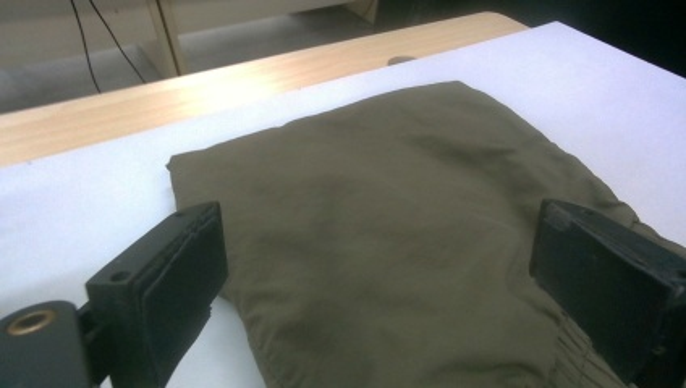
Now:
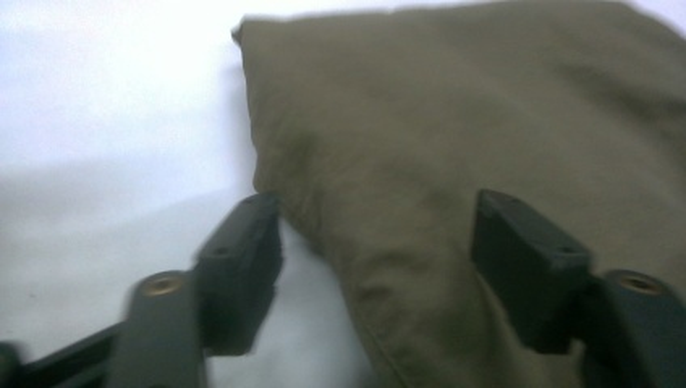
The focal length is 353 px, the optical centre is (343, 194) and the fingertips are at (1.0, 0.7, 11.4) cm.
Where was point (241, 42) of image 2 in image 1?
[171, 172]
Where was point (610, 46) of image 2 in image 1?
[446, 118]
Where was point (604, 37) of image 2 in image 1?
[441, 113]
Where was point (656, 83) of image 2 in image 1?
[478, 139]
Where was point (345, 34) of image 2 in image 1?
[242, 152]
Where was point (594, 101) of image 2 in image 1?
[439, 158]
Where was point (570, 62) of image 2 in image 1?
[417, 134]
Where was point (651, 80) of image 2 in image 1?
[475, 138]
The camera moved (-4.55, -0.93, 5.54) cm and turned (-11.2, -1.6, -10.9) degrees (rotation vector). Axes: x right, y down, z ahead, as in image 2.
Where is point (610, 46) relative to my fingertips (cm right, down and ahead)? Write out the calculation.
Match in image 1: (446, 118)
Lens distortion: small
Without the rotation = (446, 118) rotated by (11.2, 1.6, 10.9) degrees = (483, 65)
Parallax in x = 483 − 610 = -127 px
Pixels from centre = 483 − 343 = 140 px
Depth = (focal length × move right − pixels from centre × move ahead) / parallax = (353 × (-4.55) − 140 × 5.54) / (-127) = (-1606.15 − 775.6) / (-127) = -2381.75 / (-127) = 18.8 cm
Right of the camera ≈ 14.4 cm
Down from the camera ≈ -8.0 cm
From the fingertips = (right, down, depth) − fingertips = (14.4, -8.0, 18.8) − (1.0, 0.7, 11.4) = (13.4, -8.7, 7.4) cm
Would the fingertips close on that exact spot? no
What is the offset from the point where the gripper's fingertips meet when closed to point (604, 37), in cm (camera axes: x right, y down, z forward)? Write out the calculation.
Match in image 1: (441, 113)
Lens distortion: small
Without the rotation = (441, 113) rotated by (11.2, 1.6, 10.9) degrees = (480, 58)
Parallax in x = 480 − 604 = -124 px
Pixels from centre = 480 − 343 = 137 px
Depth = (focal length × move right − pixels from centre × move ahead) / parallax = (353 × (-4.55) − 137 × 5.54) / (-124) = (-1606.15 − 758.98) / (-124) = -2365.13 / (-124) = 19.1 cm
Right of the camera ≈ 14.3 cm
Down from the camera ≈ -8.6 cm
From the fingertips = (right, down, depth) − fingertips = (14.3, -8.6, 19.1) − (1.0, 0.7, 11.4) = (13.3, -9.3, 7.7) cm
Would the fingertips close on that exact spot? no
